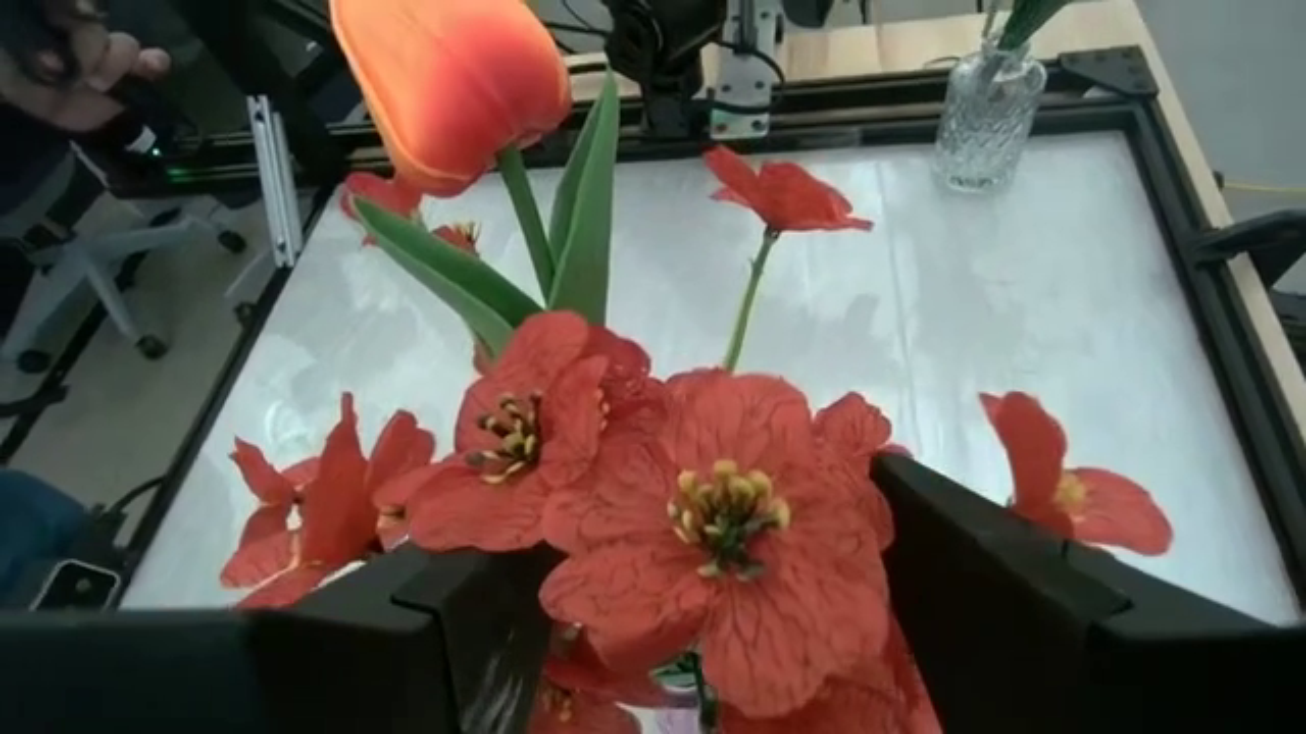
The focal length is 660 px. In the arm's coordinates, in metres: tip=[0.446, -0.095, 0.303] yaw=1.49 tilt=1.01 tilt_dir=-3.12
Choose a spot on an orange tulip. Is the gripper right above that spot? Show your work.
Orange tulip: pixel (451, 82)
Going straight down, the gripper lands at: (726, 482)
Error right in the image ≈ -0.037 m
Error up in the image ≈ 0.051 m
Image right, in the arm's axes = (cos(yaw), sin(yaw)) = (cos(1.49), sin(1.49)) = (0.081, 0.997)
Image up, in the arm's axes = (-sin(yaw), cos(yaw)) = (-0.997, 0.081)
Move = error right × image right + error up × image up = -0.037 × (0.081, 0.997) + 0.051 × (-0.997, 0.081) = (-0.054, -0.033) m
Target = tip + move = (0.446, -0.095) + (-0.054, -0.033) = (0.392, -0.128) m
Distance to move = √((-0.054)² + (-0.033)²) = 0.063 m
Lined up (within 0.02 m)? 0.063 ≥ 0.02, so no
